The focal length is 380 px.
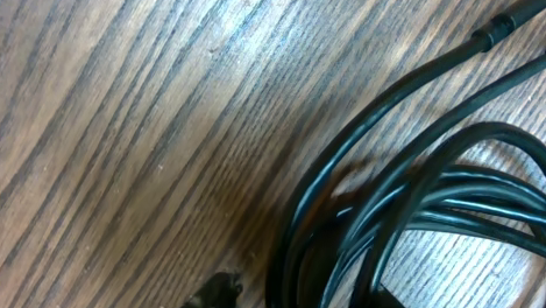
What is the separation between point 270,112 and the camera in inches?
4.71

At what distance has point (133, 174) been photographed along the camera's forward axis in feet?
0.406

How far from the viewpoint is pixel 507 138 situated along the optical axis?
0.108 meters

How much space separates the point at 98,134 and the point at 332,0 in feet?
0.273

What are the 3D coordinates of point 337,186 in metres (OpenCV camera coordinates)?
(0.021, 0.010, 0.123)

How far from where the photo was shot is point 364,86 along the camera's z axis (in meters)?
0.118

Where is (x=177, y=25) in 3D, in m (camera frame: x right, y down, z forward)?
(-0.028, -0.039, 0.117)

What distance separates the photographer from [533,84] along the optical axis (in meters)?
0.117

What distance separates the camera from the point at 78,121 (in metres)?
0.122

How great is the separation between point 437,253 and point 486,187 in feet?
0.100

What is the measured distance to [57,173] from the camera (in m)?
0.124

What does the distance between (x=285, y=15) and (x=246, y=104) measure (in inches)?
1.16

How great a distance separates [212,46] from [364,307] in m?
0.085

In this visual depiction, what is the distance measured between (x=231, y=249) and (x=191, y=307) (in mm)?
53

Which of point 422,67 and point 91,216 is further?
point 91,216

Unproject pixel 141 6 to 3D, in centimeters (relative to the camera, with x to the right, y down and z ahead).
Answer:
(-3.9, -4.4, 11.6)

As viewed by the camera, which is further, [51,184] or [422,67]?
[51,184]

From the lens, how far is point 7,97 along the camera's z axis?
4.77 inches

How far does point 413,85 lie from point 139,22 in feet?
0.273

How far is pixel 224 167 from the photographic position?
123mm
